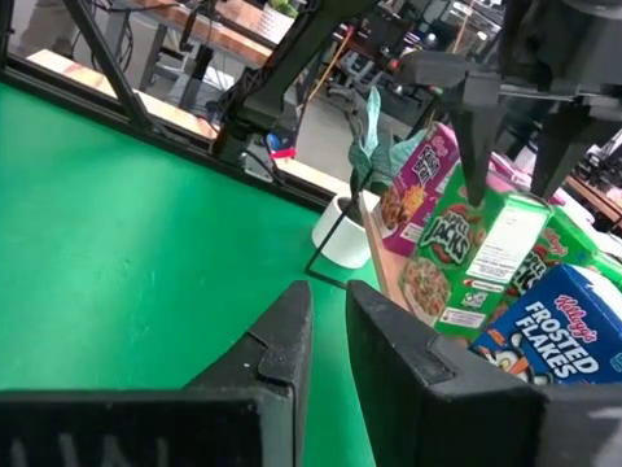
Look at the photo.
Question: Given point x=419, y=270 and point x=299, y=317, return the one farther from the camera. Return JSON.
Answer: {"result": "point x=419, y=270"}

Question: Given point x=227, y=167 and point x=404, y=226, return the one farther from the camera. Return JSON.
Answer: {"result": "point x=227, y=167"}

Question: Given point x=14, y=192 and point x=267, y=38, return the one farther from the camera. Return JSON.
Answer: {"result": "point x=267, y=38"}

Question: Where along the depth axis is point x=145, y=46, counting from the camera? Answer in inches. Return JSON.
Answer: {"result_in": 80.1}

